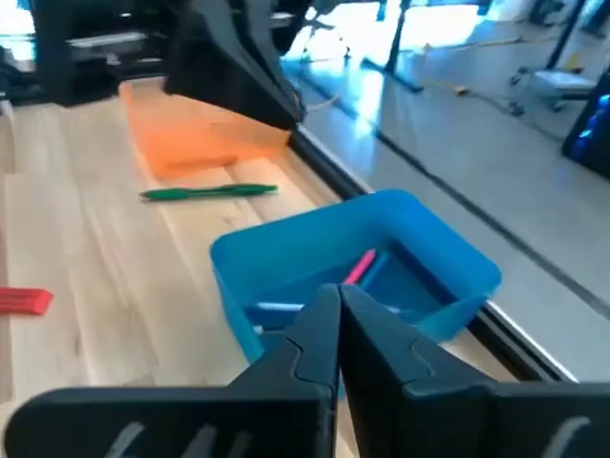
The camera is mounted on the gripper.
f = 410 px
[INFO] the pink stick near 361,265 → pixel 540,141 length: 2785 millimetres
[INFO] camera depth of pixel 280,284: 356 millimetres
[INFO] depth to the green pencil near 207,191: 438 millimetres
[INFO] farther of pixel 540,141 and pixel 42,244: pixel 540,141
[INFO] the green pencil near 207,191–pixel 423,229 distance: 226 millimetres
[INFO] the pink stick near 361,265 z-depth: 373 millimetres
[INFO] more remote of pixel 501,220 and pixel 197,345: pixel 501,220
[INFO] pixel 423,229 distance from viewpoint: 352 millimetres
